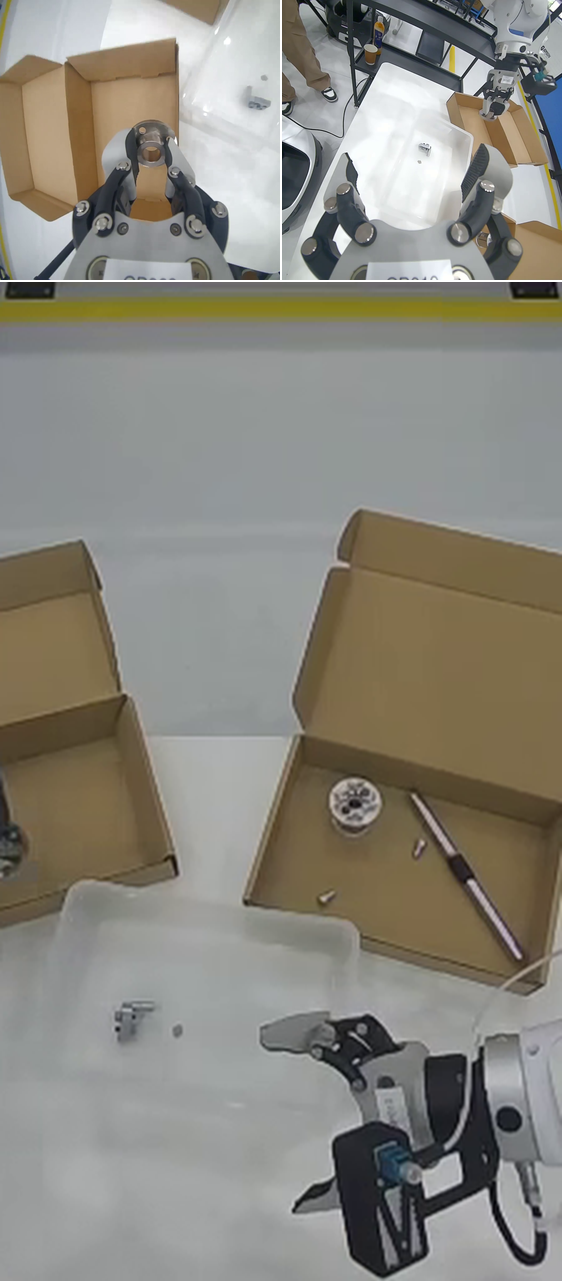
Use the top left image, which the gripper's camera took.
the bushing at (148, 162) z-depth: 0.143 m
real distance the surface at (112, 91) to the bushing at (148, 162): 0.210 m
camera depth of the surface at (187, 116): 0.257 m
